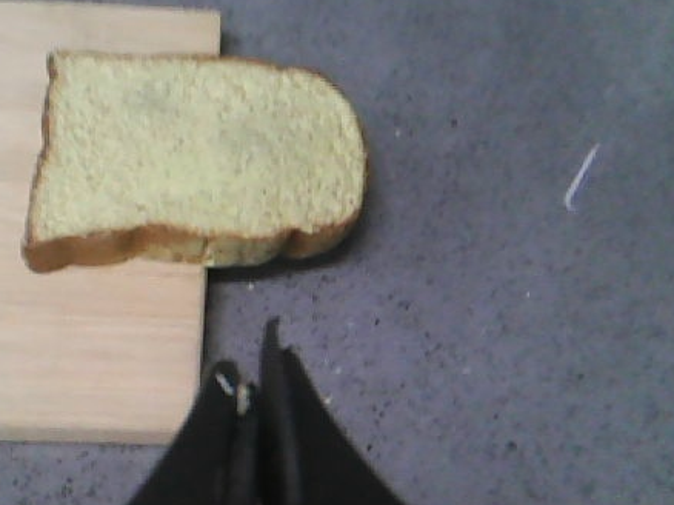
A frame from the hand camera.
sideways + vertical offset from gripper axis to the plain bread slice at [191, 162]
left by 26 millimeters and down by 23 millimeters

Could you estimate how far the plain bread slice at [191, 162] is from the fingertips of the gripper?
210 millimeters

